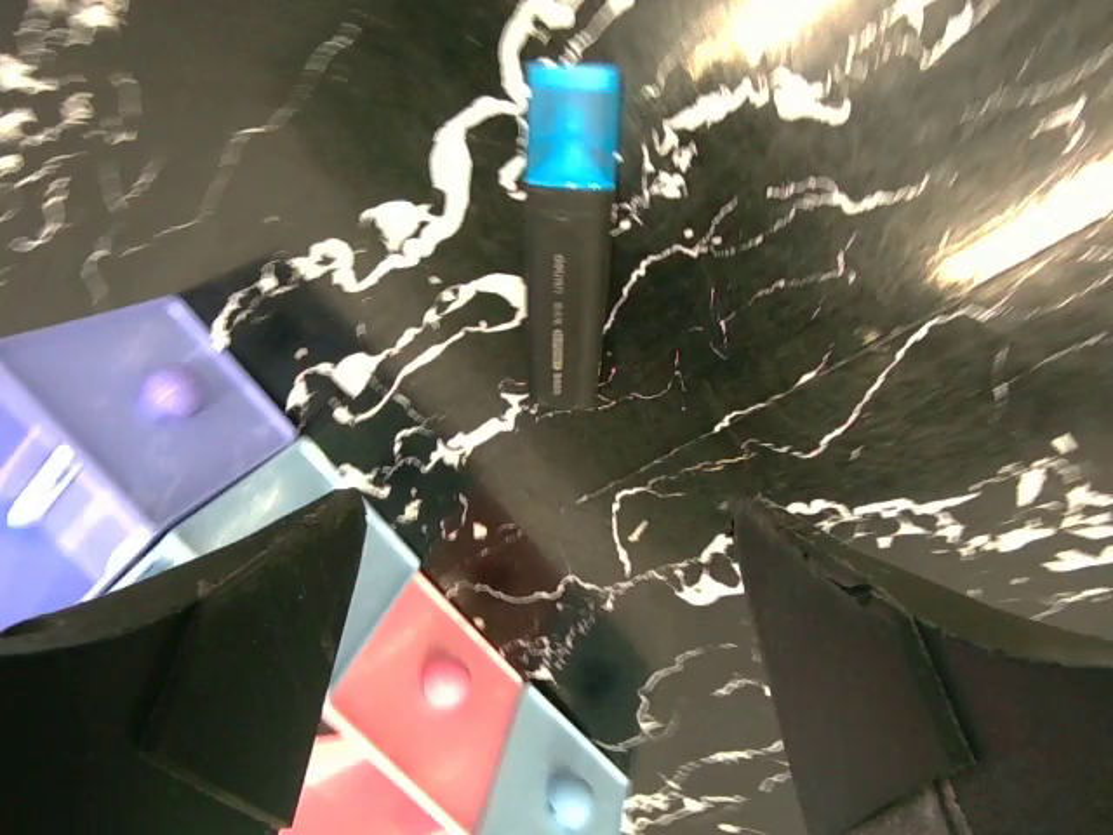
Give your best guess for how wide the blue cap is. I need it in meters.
0.026 m
